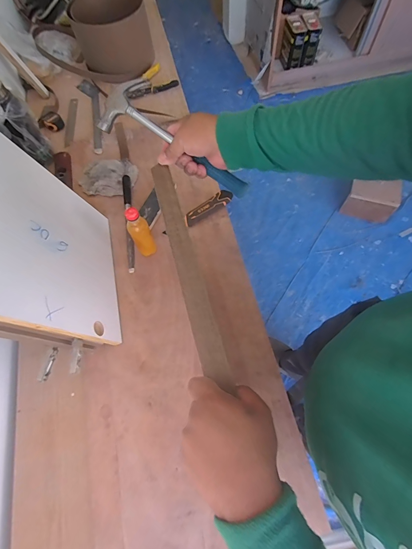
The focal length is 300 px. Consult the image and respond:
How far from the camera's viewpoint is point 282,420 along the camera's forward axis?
2.192 ft

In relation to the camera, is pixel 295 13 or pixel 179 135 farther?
pixel 295 13

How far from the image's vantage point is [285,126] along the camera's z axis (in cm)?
35.9

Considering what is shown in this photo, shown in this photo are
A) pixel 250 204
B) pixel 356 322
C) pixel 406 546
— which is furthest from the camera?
pixel 250 204

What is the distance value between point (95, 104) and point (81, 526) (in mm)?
1305

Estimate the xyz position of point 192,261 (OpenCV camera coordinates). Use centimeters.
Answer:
(-1.8, -1.7, 39.4)

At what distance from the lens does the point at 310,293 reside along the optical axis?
1407mm

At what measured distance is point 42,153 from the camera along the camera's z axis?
0.966 meters

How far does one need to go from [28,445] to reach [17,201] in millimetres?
538

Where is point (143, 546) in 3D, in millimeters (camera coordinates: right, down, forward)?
(-122, 527, 583)

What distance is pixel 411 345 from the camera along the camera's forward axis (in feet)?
0.759

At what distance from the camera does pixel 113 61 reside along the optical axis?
3.716ft

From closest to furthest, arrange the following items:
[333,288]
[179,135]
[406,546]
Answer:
[406,546]
[179,135]
[333,288]

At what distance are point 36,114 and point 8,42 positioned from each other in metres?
0.241

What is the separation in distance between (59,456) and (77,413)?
0.087m

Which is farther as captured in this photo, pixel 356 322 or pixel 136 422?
pixel 136 422

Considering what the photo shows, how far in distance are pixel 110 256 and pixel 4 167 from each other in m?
0.324

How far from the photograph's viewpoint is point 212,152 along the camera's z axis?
0.422m

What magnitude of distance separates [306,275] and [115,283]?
974 millimetres

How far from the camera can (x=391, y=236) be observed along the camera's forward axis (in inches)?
58.30

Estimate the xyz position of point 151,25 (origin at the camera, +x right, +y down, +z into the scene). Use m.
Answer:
(-0.217, -0.993, 1.200)

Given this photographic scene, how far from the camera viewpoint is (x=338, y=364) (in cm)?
32.2

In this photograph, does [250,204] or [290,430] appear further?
[250,204]
